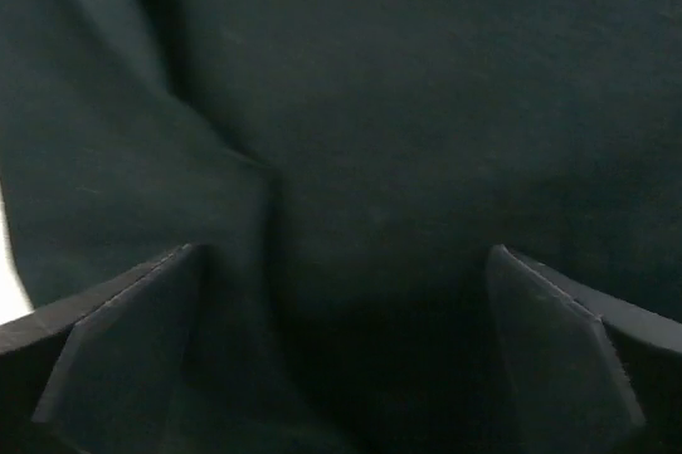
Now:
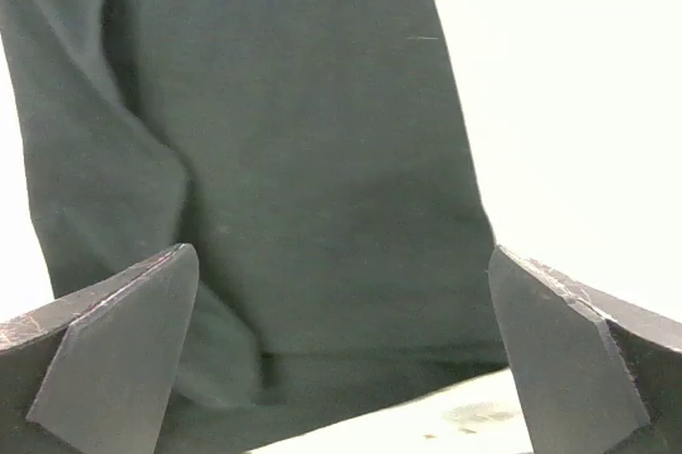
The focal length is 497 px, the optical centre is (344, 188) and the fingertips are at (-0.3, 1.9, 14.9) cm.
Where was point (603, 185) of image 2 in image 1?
out of view
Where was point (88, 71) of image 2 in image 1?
[100, 14]
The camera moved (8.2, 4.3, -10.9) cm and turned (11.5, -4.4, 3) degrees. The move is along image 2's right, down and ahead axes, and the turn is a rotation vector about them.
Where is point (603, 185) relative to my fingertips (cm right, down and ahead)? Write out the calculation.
Same point in image 1: out of view, so can't triangulate
Estimated depth ≈ 21.9 cm
Right of the camera = (x − centre x) × depth / focal length = (603 − 344) × 21.9 / 497 = 11.4 cm
Down from the camera = (y − centre y) × depth / focal length = (185 − 188) × 21.9 / 497 = -0.1 cm
Offset = (right, down, depth) − fingertips = (11.4, -0.1, 21.9) − (-0.3, 1.9, 14.9) = (11.7, -2.0, 7.0) cm
Between the fingers? no
